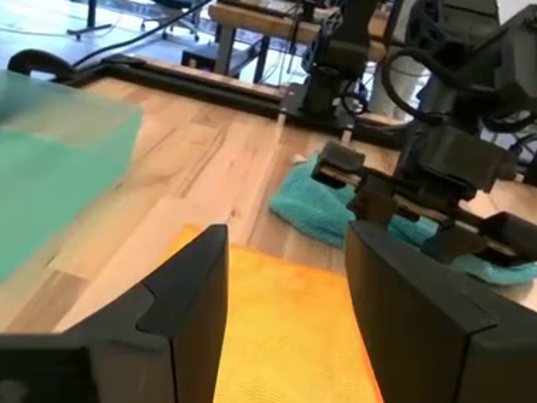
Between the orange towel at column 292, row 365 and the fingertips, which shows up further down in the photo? the orange towel at column 292, row 365
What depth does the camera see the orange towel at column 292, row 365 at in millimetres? 304
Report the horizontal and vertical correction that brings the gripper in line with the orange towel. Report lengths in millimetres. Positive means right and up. [23, -174]
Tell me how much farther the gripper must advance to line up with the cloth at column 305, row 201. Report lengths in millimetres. 337
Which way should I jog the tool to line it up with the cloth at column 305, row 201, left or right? right
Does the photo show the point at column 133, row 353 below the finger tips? yes
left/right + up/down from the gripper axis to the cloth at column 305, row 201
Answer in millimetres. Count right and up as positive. [54, -144]
